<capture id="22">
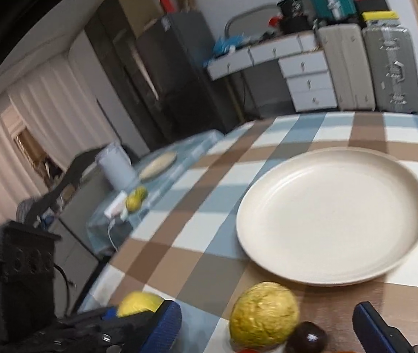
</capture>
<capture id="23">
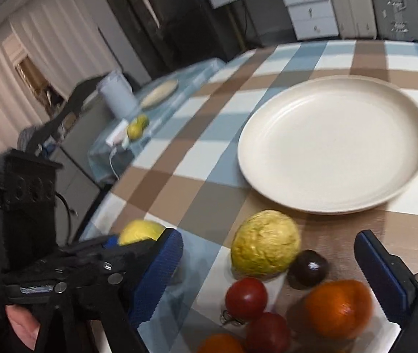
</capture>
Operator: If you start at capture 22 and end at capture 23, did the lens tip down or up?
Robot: Down.
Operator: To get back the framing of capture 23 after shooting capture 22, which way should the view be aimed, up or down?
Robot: Down.
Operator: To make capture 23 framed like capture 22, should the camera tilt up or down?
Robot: Up.
